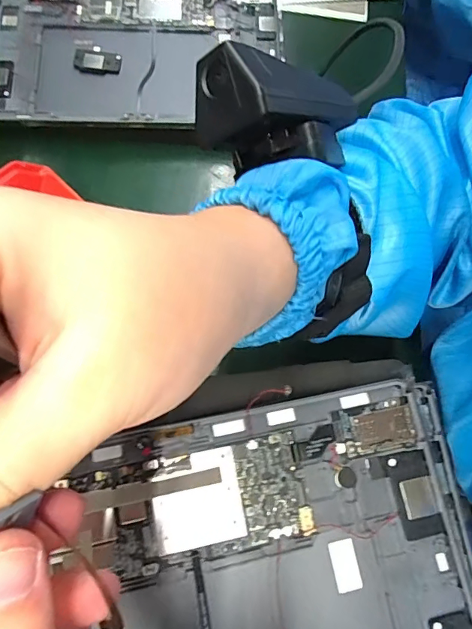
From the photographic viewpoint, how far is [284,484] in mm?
202

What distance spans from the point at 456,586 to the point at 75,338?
204mm

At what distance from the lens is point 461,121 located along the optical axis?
0.231 meters

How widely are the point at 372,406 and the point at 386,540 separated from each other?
0.195 ft

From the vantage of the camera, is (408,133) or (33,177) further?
(33,177)

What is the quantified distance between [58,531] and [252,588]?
0.128m

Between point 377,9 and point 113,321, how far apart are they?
50.8 cm

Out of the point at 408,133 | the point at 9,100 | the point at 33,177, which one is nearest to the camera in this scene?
the point at 408,133

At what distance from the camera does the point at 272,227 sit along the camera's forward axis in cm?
13.9

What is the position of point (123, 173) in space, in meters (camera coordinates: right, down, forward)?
(-0.106, -0.133, 0.423)

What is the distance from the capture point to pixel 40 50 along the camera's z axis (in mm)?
388

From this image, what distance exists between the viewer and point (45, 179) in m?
0.342

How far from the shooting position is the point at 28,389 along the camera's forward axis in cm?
8.9

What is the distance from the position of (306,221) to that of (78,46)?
360 mm

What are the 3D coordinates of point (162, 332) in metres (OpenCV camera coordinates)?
(-0.016, 0.004, 0.099)

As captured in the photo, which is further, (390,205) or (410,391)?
(410,391)

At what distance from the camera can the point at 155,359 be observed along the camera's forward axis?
9.8 cm

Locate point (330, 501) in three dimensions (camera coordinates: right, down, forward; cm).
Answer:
(4.3, 8.6, 20.3)

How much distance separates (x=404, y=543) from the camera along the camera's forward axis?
200mm

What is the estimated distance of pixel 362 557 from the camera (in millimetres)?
198

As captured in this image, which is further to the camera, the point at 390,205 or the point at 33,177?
the point at 33,177

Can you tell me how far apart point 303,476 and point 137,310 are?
0.142m

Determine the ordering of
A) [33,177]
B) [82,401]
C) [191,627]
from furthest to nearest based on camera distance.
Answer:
[33,177]
[191,627]
[82,401]
